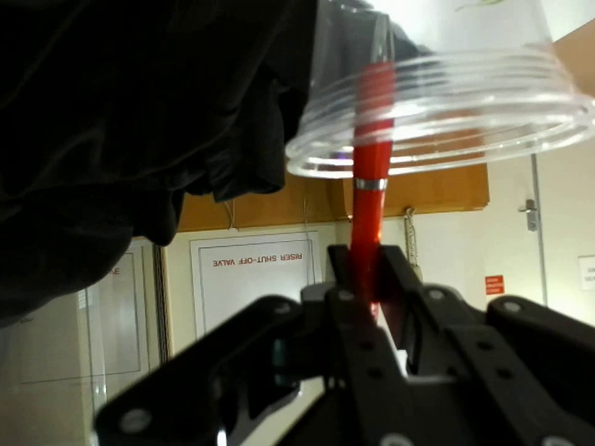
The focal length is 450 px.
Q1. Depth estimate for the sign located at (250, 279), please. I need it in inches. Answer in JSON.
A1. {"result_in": 111.5}

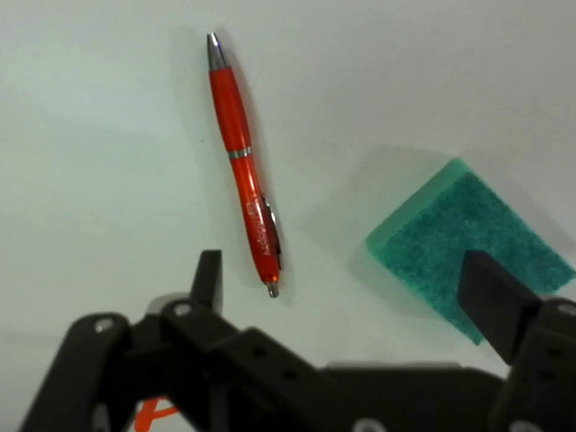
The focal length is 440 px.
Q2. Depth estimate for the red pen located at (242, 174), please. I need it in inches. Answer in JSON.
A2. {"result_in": 8.6}

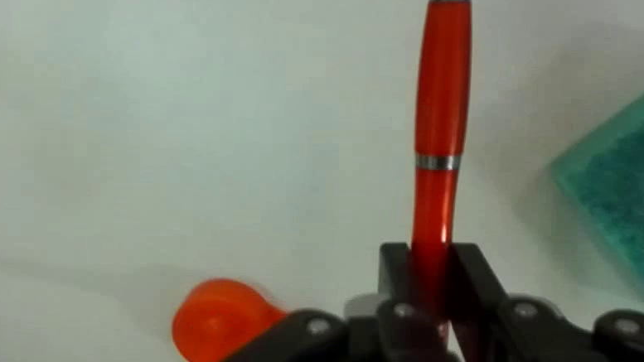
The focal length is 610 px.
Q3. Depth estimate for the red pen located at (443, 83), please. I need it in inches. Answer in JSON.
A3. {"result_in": 5.7}

